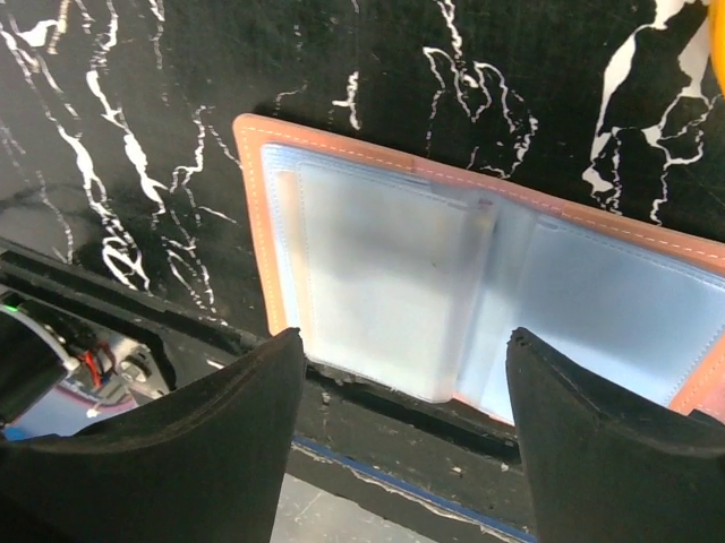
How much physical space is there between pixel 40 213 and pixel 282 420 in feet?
0.677

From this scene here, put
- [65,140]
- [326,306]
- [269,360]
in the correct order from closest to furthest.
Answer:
[269,360] → [326,306] → [65,140]

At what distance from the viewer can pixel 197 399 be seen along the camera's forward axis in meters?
0.092

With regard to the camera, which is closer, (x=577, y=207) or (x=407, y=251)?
(x=577, y=207)

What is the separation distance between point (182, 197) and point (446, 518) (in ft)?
0.748

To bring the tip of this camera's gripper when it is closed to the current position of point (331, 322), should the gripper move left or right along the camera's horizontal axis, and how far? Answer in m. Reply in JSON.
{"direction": "left", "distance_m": 0.024}

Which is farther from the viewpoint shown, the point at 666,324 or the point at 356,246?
the point at 356,246

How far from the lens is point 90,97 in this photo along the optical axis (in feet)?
0.610

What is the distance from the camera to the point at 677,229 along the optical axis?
11.7 cm

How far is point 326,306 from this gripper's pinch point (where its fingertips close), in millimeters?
46

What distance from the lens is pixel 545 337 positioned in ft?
0.489

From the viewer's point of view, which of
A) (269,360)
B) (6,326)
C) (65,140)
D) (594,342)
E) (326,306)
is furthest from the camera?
(6,326)

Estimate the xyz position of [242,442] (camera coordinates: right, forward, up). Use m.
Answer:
(-0.023, 0.097, -0.033)

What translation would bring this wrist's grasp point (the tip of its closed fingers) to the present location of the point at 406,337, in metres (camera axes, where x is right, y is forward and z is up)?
(0.003, 0.027, -0.003)

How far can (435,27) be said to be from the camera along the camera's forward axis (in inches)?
4.51

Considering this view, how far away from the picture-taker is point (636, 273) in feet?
0.396

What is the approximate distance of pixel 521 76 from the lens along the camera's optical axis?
4.41 inches

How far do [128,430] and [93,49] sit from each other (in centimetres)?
14.6

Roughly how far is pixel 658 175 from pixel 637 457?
0.077 meters

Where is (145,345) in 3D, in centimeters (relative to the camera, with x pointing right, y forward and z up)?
(-12.7, 30.3, -4.4)

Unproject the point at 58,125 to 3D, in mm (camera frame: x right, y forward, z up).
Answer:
(-119, 205, 58)

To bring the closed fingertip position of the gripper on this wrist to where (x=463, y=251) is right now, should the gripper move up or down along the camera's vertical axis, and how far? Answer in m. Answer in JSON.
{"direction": "up", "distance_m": 0.026}

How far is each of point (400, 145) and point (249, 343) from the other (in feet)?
0.536

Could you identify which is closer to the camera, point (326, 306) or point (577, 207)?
point (577, 207)

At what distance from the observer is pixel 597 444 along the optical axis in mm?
75

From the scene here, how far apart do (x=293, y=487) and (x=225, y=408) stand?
30.6cm

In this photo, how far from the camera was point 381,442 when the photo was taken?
268mm
